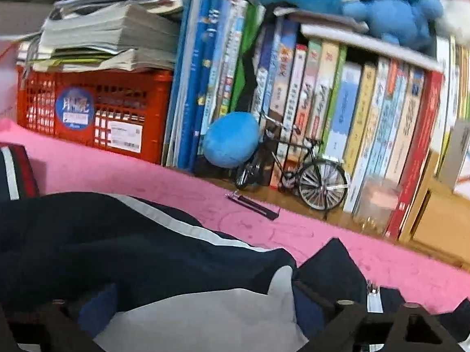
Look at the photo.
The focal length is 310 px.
Dragging a cursor across the photo from the right edge to the left edge, which would it pass first, the model bicycle or the blue plush ball? Answer: The model bicycle
From the middle of the image, which direction, left or right, should a sideways sweep go so that it reaches the border having never met the model bicycle? Answer: Left
